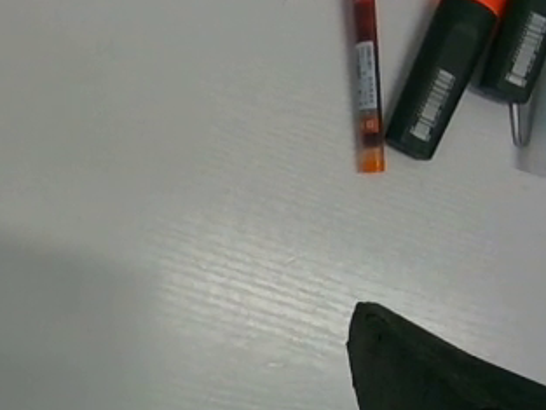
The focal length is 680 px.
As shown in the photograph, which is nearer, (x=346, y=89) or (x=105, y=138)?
(x=105, y=138)

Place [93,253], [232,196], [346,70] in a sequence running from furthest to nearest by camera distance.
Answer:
[346,70]
[232,196]
[93,253]

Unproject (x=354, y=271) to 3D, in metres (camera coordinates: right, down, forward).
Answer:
(0.036, 0.030, 0.312)

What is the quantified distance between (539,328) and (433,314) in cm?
5.5

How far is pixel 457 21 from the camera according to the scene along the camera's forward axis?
12.63 inches

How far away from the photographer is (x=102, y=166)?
282 mm

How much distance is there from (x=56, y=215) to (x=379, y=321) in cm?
18.0

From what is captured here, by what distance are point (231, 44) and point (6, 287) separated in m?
0.142

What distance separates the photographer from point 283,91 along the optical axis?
0.309m

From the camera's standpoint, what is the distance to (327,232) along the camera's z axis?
30.9 cm

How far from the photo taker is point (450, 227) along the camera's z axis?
32.8 cm

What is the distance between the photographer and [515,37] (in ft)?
1.074

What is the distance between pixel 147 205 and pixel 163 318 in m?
0.049

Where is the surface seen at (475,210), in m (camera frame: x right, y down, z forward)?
(0.092, 0.003, 0.332)

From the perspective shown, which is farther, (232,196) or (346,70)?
(346,70)

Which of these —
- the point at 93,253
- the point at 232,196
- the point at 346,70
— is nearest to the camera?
the point at 93,253

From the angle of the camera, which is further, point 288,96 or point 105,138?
point 288,96

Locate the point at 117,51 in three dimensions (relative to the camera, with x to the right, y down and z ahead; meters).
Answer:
(-0.066, -0.066, 0.288)

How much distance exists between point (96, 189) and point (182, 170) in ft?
0.123

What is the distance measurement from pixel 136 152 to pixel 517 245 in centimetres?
18.3

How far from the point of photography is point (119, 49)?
0.288 meters

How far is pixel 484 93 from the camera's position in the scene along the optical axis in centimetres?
33.5

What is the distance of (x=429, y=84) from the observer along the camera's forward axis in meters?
0.316
